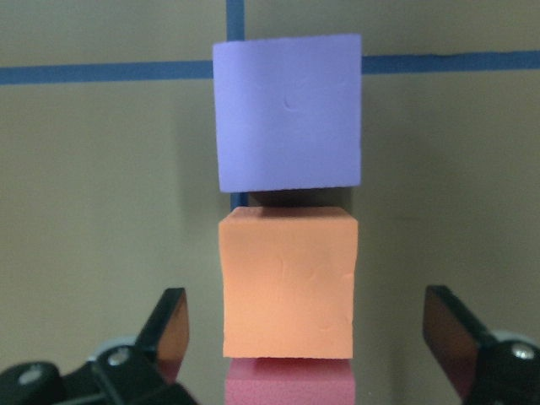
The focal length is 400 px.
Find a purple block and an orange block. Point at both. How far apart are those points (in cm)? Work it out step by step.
Purple block: at (288, 92), depth: about 16.0 cm
Orange block: at (289, 257), depth: about 17.0 cm
Offset in the image plane: about 6.9 cm
Depth offset = 17.0 - 16.0 = 1.0 cm
Distance = sqrt(offset in the image plane^2 + depth offset^2) = sqrt(6.9^2 + 1.0^2) = 7.0 cm
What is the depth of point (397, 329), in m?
0.233
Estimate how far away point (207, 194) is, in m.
0.231
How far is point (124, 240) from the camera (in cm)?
23.6
